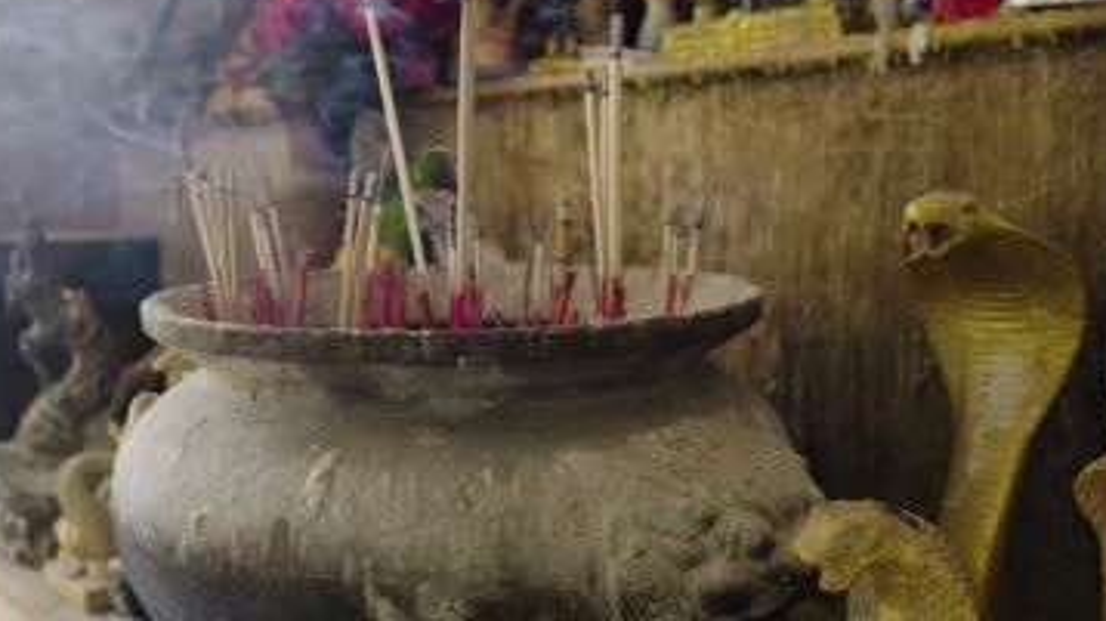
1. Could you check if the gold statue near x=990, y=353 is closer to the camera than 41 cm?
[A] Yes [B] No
B
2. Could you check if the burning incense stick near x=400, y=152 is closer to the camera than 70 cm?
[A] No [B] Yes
A
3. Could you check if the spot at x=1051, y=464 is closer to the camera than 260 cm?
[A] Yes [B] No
A
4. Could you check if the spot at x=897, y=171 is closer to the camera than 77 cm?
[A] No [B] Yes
A
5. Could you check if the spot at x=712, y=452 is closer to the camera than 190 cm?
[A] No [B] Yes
B
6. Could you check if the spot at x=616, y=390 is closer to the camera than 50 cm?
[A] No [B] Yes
A
